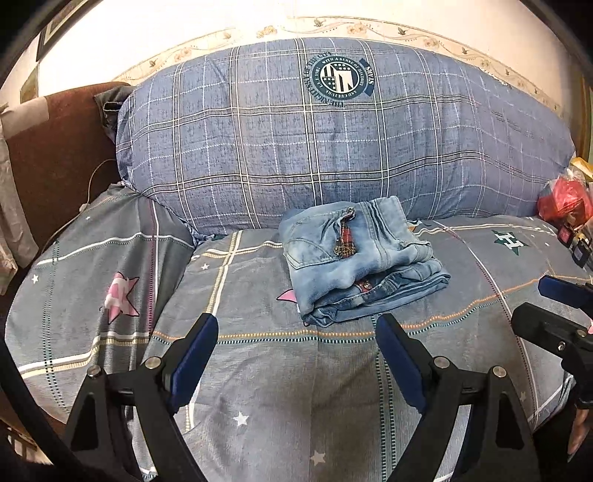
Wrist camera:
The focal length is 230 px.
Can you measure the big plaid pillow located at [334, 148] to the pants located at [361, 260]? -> approximately 28 centimeters
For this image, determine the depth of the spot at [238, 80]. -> approximately 38 centimeters
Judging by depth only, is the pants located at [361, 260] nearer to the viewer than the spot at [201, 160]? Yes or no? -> yes
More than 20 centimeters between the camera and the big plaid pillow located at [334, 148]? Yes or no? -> yes
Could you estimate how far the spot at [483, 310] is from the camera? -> approximately 24 centimeters
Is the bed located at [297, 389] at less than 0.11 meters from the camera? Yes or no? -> no
